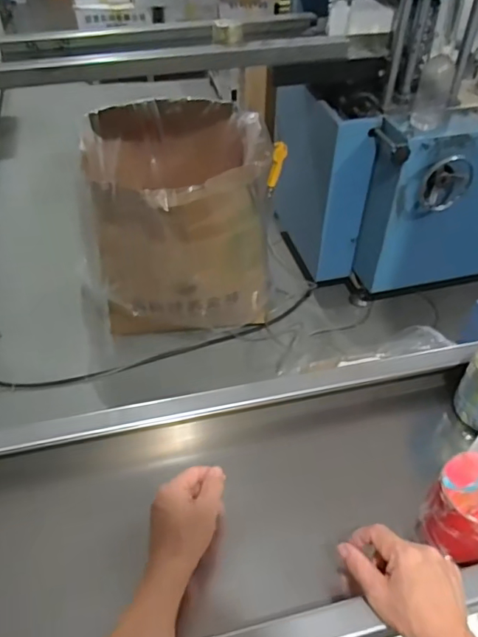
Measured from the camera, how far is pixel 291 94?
194.1 centimetres

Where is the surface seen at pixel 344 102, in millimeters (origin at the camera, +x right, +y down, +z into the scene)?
(356, -734, 1791)

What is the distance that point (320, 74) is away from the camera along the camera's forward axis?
177.3 cm

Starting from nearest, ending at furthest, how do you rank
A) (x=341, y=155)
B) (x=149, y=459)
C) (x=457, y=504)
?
(x=457, y=504) → (x=149, y=459) → (x=341, y=155)

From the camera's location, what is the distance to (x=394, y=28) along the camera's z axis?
157.8cm

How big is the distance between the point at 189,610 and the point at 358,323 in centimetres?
172.7

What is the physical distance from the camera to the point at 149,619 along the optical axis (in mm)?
421

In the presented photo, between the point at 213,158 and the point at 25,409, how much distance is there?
1.18 meters

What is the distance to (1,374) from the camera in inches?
79.98

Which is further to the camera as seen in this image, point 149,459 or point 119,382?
point 119,382

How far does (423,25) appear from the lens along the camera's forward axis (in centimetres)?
156.5

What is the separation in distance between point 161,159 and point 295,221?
615mm

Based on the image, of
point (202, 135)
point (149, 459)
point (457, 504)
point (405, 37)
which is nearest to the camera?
point (457, 504)

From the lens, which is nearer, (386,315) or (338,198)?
(338,198)

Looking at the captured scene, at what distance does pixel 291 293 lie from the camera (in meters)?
2.15

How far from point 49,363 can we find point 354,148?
4.762 feet

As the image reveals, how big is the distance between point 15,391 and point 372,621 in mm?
1647

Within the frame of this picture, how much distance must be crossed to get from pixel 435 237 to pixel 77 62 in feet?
4.12

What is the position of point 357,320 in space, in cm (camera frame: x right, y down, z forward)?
(49.3, 0.9, 216.4)

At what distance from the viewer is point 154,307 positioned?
183.7cm

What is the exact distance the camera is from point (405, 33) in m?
1.57

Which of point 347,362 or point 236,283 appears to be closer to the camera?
point 347,362

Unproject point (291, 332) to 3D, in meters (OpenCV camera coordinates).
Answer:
(0.197, 0.055, 1.969)
